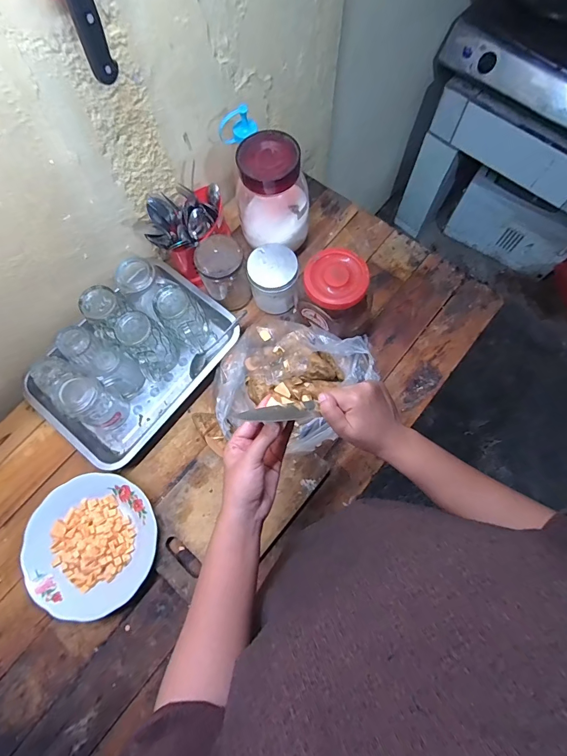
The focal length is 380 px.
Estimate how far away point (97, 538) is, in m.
0.59
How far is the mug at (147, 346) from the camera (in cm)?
66.2
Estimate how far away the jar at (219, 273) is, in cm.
69.4
